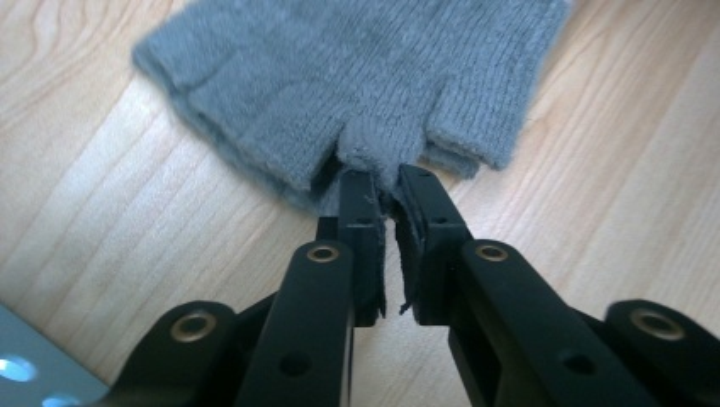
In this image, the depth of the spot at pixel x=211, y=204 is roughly 12 centimetres.
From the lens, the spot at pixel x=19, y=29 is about 12 centimetres away.
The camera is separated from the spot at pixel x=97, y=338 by 11 centimetres.
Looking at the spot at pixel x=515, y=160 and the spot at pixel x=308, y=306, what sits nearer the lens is the spot at pixel x=308, y=306.
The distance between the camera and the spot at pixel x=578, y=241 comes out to 13 centimetres.
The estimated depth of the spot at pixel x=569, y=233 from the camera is 13 centimetres.
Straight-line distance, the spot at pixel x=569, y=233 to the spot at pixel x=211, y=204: 13 centimetres.
